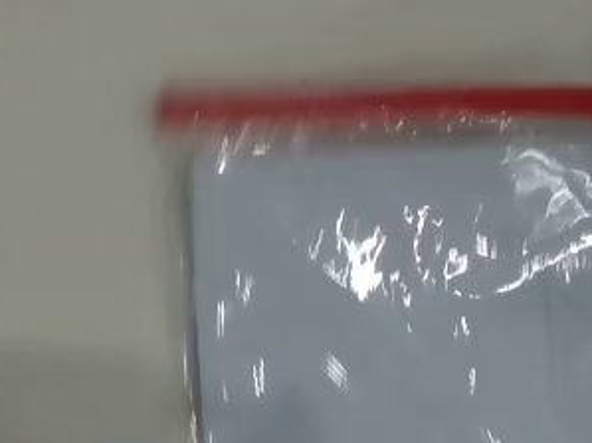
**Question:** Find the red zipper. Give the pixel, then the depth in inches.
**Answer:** x=577, y=113, 16 in

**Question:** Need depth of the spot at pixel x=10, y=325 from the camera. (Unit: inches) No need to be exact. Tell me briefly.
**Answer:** About 14 in from the camera.

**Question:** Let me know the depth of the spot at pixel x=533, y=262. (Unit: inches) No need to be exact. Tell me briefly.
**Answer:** Somewhere near 15 in.

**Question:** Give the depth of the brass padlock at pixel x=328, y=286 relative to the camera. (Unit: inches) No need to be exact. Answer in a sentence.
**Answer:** I can't tell, because I don't see any brass padlock.

